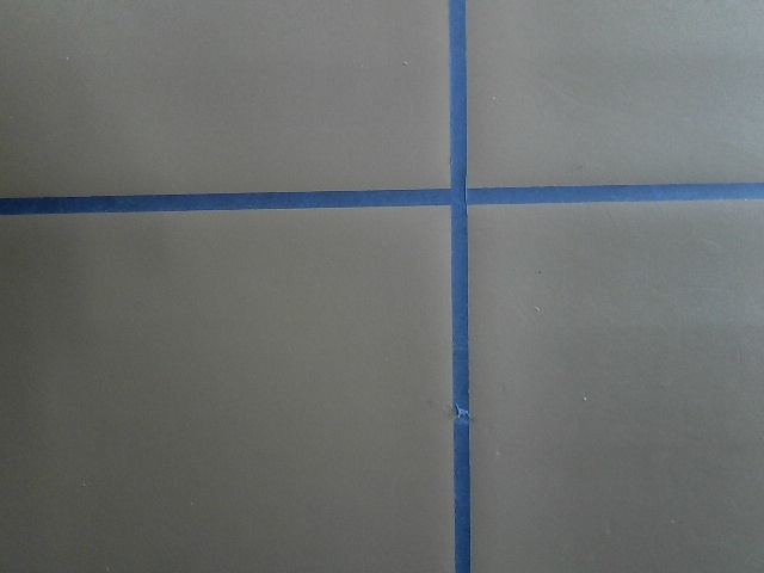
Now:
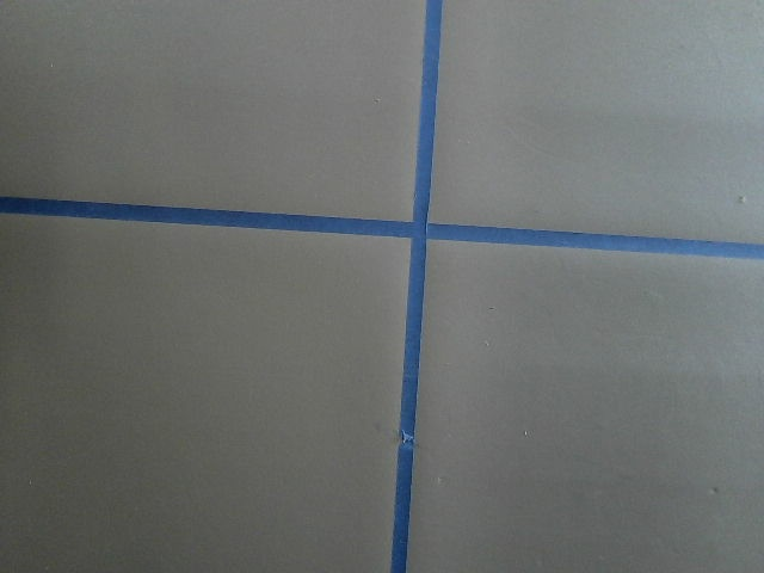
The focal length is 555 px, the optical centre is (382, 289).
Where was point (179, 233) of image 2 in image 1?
[211, 220]
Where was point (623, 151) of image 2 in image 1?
[668, 94]
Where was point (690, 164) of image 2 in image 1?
[741, 102]
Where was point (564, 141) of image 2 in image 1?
[604, 89]
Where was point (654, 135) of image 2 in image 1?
[700, 75]
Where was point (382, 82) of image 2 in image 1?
[408, 44]
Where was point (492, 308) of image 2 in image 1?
[540, 272]
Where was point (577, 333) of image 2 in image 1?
[632, 291]
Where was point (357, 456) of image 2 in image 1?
[412, 435]
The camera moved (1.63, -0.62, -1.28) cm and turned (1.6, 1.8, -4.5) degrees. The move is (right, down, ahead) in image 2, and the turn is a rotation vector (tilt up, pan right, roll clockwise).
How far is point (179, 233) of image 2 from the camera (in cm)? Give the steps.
Same point in image 1: (211, 220)
Lens distortion: small
Corrected for the turn = (211, 220) rotated by (-1.6, -1.8, 4.5) degrees = (198, 221)
Parallax in x = 198 - 179 = 19 px
Pixels from centre = 198 - 382 = -184 px
Depth = (focal length · move right - pixels from centre · move ahead) / parallax = (555 · 1.63 - (-184) · (-1.28)) / 19 = (904.65 - 235.52) / 19 = 669.13 / 19 = 35.2 cm
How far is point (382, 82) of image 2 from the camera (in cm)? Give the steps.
Same point in image 1: (408, 44)
Lens distortion: small
Corrected for the turn = (408, 44) rotated by (-1.6, -1.8, 4.5) degrees = (409, 65)
Parallax in x = 409 - 382 = 27 px
Pixels from centre = 409 - 382 = 27 px
Depth = (focal length · move right - pixels from centre · move ahead) / parallax = (555 · 1.63 - 27 · (-1.28)) / 27 = (904.65 - (-34.56)) / 27 = 939.21 / 27 = 34.8 cm
